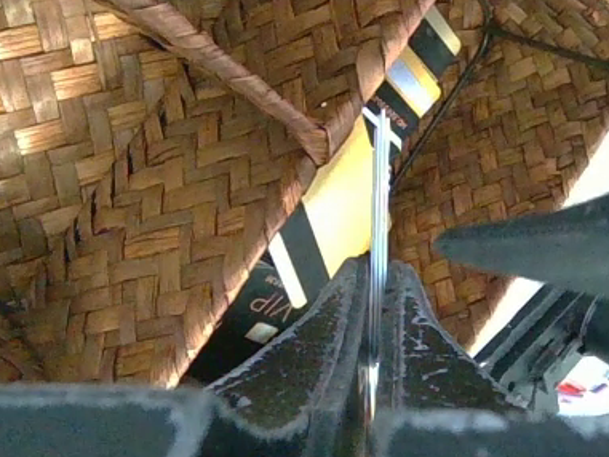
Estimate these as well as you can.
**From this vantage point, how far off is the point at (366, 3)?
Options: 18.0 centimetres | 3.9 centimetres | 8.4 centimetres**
18.0 centimetres

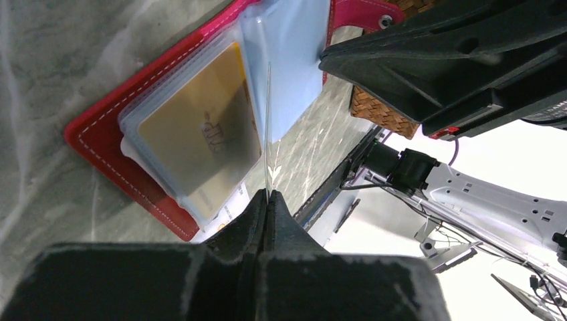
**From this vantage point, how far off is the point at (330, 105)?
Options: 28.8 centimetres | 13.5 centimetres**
28.8 centimetres

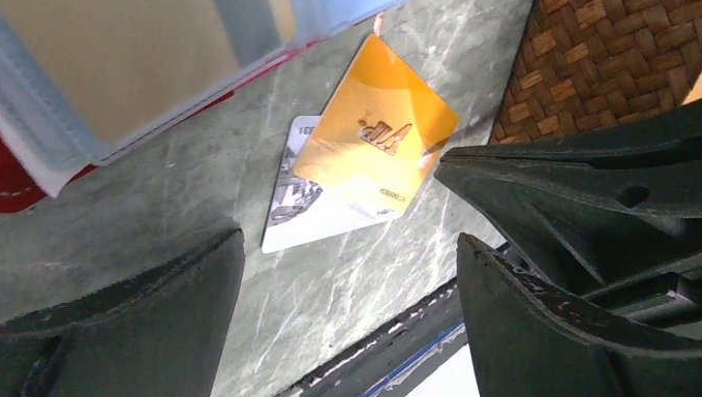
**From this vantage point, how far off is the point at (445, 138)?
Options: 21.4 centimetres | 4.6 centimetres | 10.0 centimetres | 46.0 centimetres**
21.4 centimetres

